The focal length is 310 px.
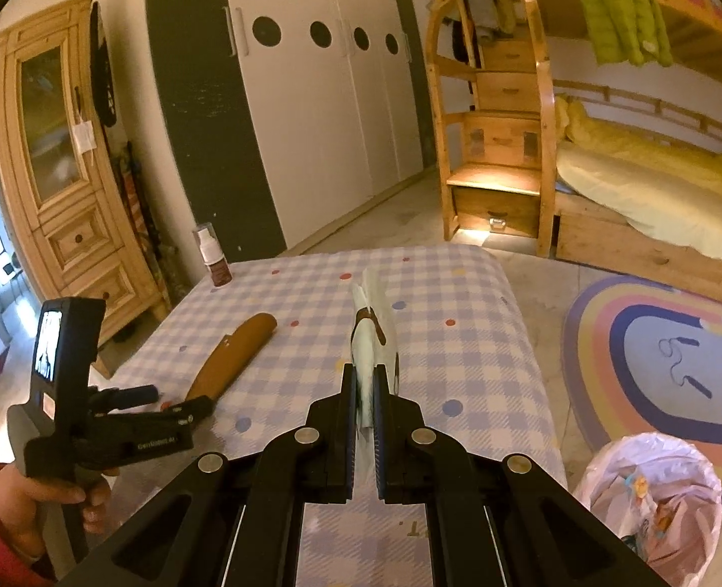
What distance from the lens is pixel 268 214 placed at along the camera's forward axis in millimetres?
1277

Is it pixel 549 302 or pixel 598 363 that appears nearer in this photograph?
pixel 598 363

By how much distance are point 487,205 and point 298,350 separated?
1.28 meters

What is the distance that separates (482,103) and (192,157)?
1574mm

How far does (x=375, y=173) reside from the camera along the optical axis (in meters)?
1.86

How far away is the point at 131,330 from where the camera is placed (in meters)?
1.17

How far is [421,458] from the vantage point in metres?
0.07

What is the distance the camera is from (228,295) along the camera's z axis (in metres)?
0.41

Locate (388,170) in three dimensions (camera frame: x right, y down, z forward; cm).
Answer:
(18.4, -82.5, 196.5)

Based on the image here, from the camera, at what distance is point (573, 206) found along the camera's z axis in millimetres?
928

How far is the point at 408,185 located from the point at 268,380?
219.0cm

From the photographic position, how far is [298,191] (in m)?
1.38

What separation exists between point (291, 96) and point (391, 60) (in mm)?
1015

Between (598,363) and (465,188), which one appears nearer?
(598,363)

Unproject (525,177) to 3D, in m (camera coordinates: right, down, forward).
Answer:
(0.730, -0.523, 1.172)

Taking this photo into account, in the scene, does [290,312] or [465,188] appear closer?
[290,312]

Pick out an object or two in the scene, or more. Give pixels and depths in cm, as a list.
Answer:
- spray bottle [214,259]: 41.0 cm

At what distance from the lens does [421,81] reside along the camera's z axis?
205.5 centimetres
